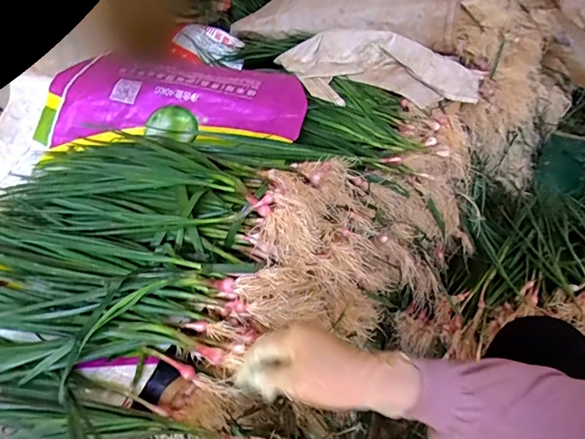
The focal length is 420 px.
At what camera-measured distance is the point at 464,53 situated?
0.83m

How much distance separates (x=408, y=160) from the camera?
763mm

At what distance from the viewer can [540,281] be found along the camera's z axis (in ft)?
2.57

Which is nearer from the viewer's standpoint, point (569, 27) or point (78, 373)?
point (78, 373)

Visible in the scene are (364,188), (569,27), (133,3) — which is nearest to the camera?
(364,188)

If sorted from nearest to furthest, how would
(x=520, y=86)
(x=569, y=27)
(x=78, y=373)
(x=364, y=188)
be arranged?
(x=78, y=373) < (x=364, y=188) < (x=520, y=86) < (x=569, y=27)

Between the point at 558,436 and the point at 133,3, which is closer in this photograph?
the point at 558,436

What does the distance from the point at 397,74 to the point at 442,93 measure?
0.335 ft

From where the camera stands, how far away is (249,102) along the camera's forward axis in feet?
2.70

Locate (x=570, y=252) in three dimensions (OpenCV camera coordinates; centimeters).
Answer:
(54.3, 6.4, 82.6)

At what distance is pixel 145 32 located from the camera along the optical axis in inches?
41.46

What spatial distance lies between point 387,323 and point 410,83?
0.52 meters

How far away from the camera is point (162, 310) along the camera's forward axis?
51.8 cm

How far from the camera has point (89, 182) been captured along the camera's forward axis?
0.66 m

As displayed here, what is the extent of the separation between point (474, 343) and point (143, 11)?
3.461ft

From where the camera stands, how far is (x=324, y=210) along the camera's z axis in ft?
2.08

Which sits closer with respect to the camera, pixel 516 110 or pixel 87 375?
pixel 87 375

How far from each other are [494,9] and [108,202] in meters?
0.77

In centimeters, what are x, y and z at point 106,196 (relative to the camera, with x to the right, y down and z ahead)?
(-27.8, -3.4, 63.2)

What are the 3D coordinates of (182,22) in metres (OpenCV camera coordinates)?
(-0.282, -0.503, 1.082)

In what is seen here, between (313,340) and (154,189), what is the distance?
37.0 cm

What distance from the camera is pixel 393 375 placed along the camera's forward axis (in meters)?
0.35

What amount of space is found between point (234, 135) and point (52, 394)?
0.49 meters
